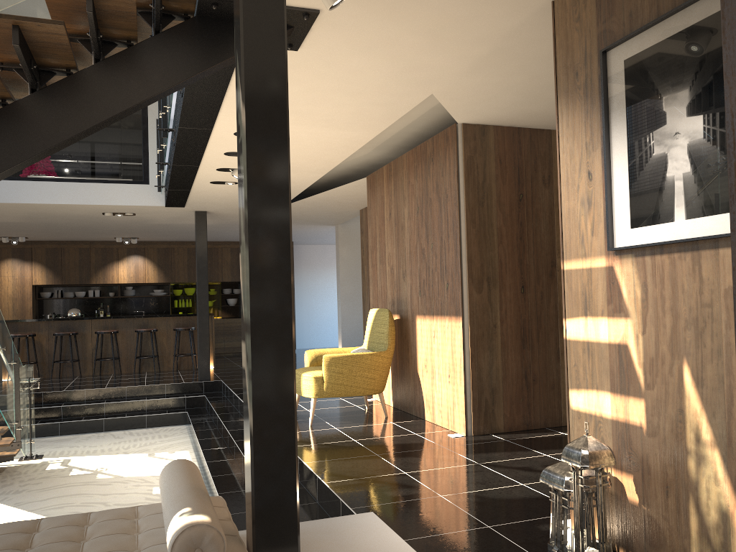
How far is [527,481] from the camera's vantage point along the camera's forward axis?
407 centimetres

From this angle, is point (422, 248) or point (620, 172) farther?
point (422, 248)

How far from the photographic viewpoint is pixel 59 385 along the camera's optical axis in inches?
392

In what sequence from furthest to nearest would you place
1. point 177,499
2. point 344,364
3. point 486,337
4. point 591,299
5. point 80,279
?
point 80,279
point 344,364
point 486,337
point 591,299
point 177,499

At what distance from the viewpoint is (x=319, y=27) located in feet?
11.5

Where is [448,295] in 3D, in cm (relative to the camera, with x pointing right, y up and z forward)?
(72, -9, 568)

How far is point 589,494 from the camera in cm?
261

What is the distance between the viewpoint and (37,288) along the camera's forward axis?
46.7ft

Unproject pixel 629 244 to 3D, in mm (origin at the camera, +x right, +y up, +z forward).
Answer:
(1130, 173, 2756)

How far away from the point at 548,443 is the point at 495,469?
0.91 m

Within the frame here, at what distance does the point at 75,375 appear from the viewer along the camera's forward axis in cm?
1131

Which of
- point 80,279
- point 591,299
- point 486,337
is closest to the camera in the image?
point 591,299

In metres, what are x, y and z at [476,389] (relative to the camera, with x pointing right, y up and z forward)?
(0.93, -0.90, 5.47)

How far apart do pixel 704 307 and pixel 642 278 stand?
1.11 feet

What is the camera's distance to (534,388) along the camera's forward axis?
5.65 meters

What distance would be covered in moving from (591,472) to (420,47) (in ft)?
8.48

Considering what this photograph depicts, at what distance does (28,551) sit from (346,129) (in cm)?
418

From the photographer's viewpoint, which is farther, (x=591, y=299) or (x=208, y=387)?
(x=208, y=387)

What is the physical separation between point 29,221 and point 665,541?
36.0 feet

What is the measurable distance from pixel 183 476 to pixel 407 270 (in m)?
4.23

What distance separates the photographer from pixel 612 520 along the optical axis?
2923 mm

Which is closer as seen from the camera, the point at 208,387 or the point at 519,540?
the point at 519,540

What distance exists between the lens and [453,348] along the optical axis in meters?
5.62
